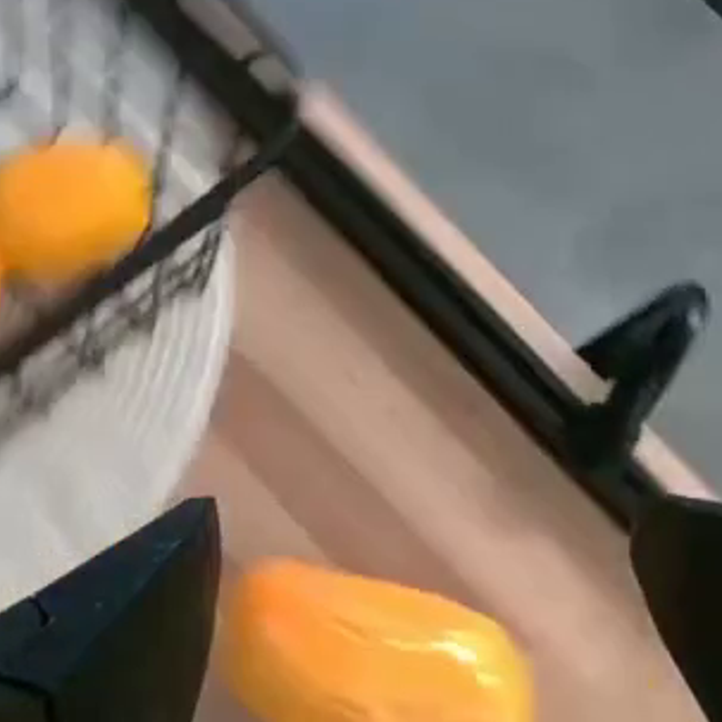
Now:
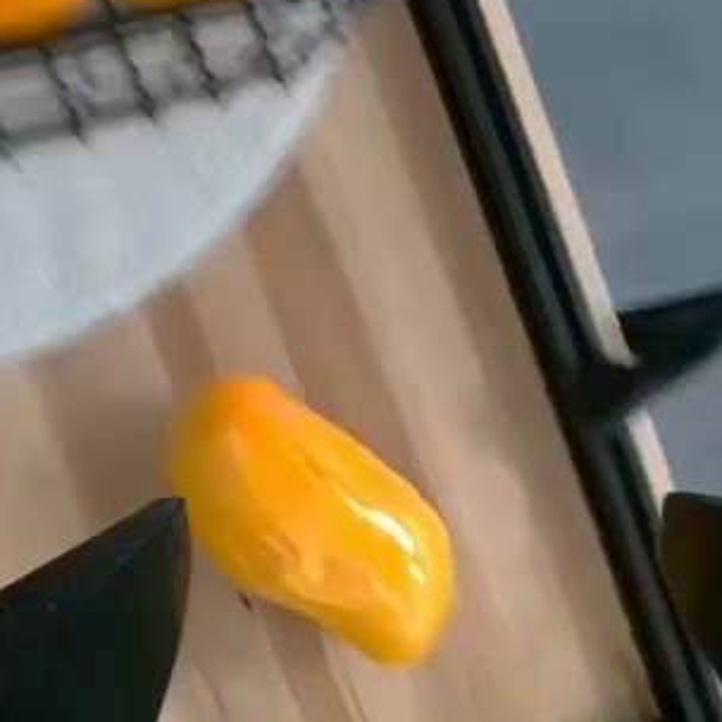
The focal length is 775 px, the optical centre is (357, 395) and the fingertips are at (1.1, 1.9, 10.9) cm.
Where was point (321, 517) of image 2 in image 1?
[375, 670]
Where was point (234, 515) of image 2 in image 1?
[299, 700]
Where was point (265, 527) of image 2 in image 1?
[329, 699]
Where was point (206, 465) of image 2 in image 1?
[258, 667]
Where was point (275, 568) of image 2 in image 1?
out of view
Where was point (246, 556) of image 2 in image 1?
out of view
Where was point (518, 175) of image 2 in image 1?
[442, 286]
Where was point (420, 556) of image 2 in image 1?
[486, 662]
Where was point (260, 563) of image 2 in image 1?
out of view
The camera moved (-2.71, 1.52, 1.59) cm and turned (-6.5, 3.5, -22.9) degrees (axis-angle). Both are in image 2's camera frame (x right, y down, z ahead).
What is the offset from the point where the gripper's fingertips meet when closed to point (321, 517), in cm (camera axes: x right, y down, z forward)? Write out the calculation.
Same point in image 1: (375, 670)
Lens distortion: small
Corrected for the turn = (375, 670) rotated by (6.5, -3.5, 22.9) degrees = (241, 554)
Disparity in x = 241 − 321 = -80 px
Pixels from centre = 241 − 357 = -116 px
Depth = (focal length × move right − pixels from centre × move ahead) ÷ disparity = (775 × (-2.71) − (-116) × 1.59) ÷ (-80) = (-2100.25 − (-184.44)) ÷ (-80) = -1915.81 ÷ (-80) = 23.9 cm
Right of the camera = (x − centre x) × depth ÷ focal length = (321 − 357) × 23.9 ÷ 775 = -1.1 cm
Down from the camera = (y − centre y) × depth ÷ focal length = (517 − 395) × 23.9 ÷ 775 = 3.8 cm
From the fingertips = (right, down, depth) − fingertips = (-1.1, 3.8, 23.9) − (1.1, 1.9, 10.9) = (-2.2, 1.9, 13.0) cm
If I closed now, would that point be between the fingertips? no
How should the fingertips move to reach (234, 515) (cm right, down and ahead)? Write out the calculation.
Same point in image 1: (299, 700)
Lens distortion: small
Corrected for the turn = (299, 700) rotated by (6.5, -3.5, 22.9) degrees = (160, 553)
Disparity in x = 160 − 234 = -74 px
Pixels from centre = 160 − 357 = -197 px
Depth = (focal length × move right − pixels from centre × move ahead) ÷ disparity = (775 × (-2.71) − (-197) × 1.59) ÷ (-74) = (-2100.25 − (-313.23)) ÷ (-74) = -1787.02 ÷ (-74) = 24.1 cm
Right of the camera = (x − centre x) × depth ÷ focal length = (234 − 357) × 24.1 ÷ 775 = -3.8 cm
Down from the camera = (y − centre y) × depth ÷ focal length = (515 − 395) × 24.1 ÷ 775 = 3.7 cm
From the fingertips = (right, down, depth) − fingertips = (-3.8, 3.7, 24.1) − (1.1, 1.9, 10.9) = (-4.9, 1.8, 13.2) cm
If I closed now, would that point be between the fingertips? no
